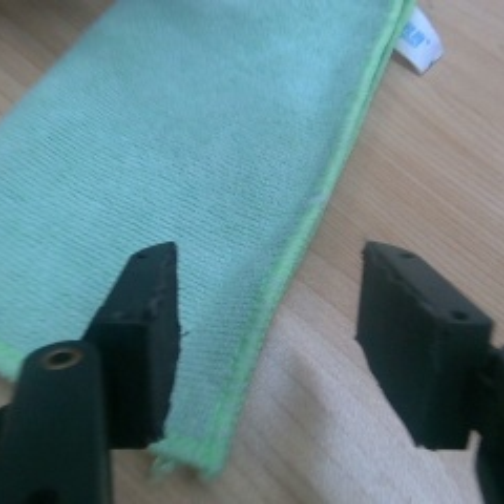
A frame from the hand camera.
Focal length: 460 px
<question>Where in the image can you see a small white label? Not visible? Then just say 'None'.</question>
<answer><418, 38></answer>
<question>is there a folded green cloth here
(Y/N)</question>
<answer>Y</answer>
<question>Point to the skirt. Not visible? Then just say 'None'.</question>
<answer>None</answer>
